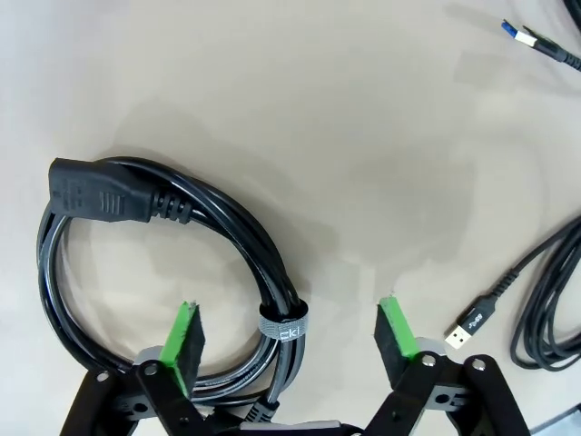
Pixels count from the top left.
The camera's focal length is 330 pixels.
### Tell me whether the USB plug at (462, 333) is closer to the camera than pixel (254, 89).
No.

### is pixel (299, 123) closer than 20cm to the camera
Yes.

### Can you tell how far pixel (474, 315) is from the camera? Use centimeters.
16.2cm or so.

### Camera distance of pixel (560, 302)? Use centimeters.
About 17.4cm.

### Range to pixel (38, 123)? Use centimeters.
12.3cm from the camera.

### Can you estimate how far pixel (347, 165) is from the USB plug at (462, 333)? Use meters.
Looks like 0.120m.

